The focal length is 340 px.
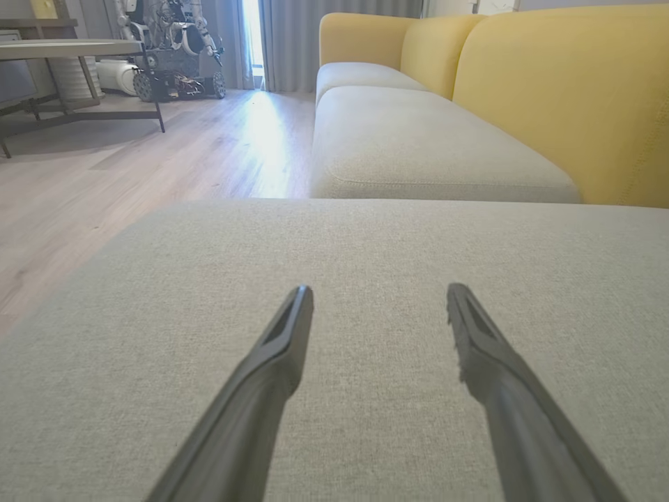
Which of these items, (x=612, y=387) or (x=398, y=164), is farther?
(x=398, y=164)

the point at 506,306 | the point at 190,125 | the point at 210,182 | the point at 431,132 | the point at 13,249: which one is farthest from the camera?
the point at 190,125

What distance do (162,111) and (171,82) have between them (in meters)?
0.520

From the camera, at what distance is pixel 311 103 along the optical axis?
3159 mm

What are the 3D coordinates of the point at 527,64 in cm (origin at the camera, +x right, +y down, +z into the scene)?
(56.5, -55.1, 94.3)

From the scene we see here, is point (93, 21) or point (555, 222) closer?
point (555, 222)

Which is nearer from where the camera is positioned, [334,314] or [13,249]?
[334,314]

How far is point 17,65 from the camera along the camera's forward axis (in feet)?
6.841

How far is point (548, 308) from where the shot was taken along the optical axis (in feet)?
0.864

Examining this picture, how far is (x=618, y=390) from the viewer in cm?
20.1

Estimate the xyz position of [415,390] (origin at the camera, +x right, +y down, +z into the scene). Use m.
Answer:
(0.052, 0.090, 0.212)

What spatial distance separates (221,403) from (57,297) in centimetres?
33.9

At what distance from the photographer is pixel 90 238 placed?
1.129 meters

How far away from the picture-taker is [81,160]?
1706 mm

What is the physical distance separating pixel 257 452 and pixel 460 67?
1.743 meters

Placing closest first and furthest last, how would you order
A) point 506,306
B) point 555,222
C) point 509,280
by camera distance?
point 506,306 → point 509,280 → point 555,222

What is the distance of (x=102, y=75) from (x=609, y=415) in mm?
3919

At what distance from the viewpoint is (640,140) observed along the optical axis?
57.4cm

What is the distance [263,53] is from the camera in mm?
3468

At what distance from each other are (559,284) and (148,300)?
14.29 inches

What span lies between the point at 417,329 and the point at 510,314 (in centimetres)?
8.1

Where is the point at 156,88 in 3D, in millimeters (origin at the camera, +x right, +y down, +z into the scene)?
(-1395, -1278, 2875)

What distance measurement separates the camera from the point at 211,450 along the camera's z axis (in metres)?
0.059
